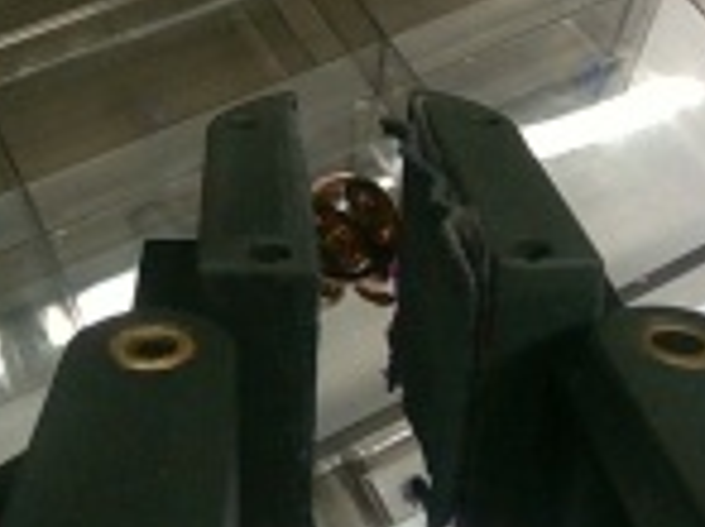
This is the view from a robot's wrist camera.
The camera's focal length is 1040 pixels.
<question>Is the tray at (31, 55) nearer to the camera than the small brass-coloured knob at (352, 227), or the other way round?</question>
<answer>When the small brass-coloured knob at (352, 227) and the tray at (31, 55) are compared by distance to the camera, the closer is the small brass-coloured knob.</answer>
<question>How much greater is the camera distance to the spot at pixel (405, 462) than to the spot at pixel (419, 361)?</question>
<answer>Seen from the camera, the spot at pixel (405, 462) lies further off than the spot at pixel (419, 361) by about 62 mm.</answer>
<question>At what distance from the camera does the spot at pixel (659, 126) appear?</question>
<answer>Seen from the camera, the spot at pixel (659, 126) lies at a depth of 297 mm.</answer>
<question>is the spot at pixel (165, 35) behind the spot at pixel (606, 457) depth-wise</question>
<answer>Yes</answer>
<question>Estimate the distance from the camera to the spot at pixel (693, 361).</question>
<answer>The spot at pixel (693, 361) appears at a camera distance of 74 mm.</answer>
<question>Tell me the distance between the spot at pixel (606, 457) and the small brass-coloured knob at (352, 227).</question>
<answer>Measured in 3D, the distance from the spot at pixel (606, 457) to the small brass-coloured knob at (352, 227) is 45 mm.</answer>
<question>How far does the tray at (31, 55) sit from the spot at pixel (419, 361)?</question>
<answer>The real-world distance between the spot at pixel (419, 361) and the tray at (31, 55) is approximately 105 mm.</answer>
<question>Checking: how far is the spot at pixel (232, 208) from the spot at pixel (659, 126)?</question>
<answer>The estimated distance from the spot at pixel (659, 126) to the spot at pixel (232, 208) is 233 mm.</answer>
